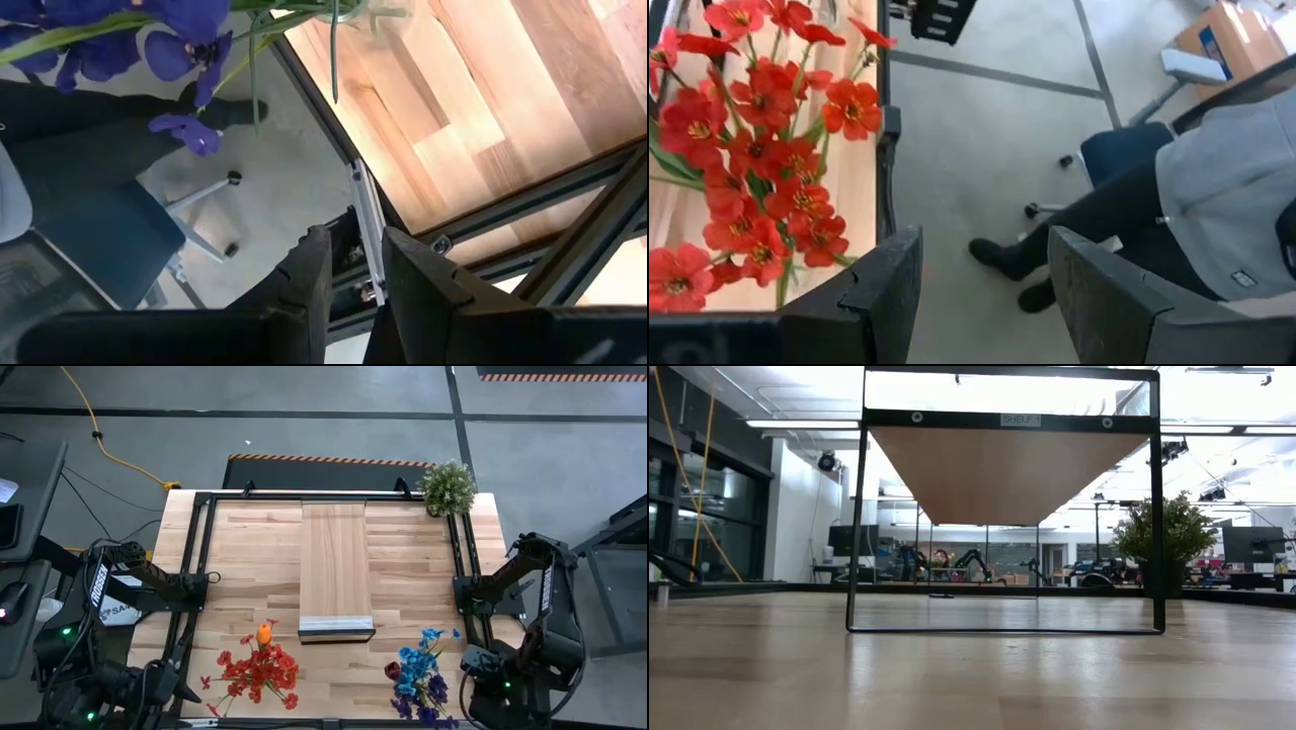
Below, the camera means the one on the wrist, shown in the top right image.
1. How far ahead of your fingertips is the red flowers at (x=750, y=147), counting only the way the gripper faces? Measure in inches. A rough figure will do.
~4 inches.
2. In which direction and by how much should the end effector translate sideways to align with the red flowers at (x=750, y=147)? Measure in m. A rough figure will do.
Left 0.13 meters.
